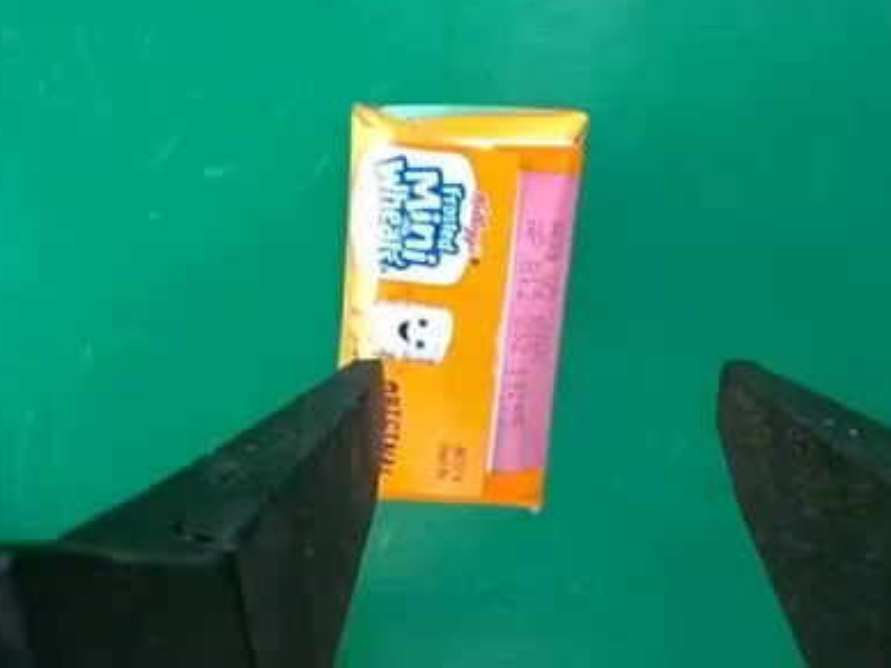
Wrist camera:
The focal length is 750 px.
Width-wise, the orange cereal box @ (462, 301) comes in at 3.8 centimeters.
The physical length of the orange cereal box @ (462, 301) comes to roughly 7.1 centimeters.
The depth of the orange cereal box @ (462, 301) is 13.0 centimeters.
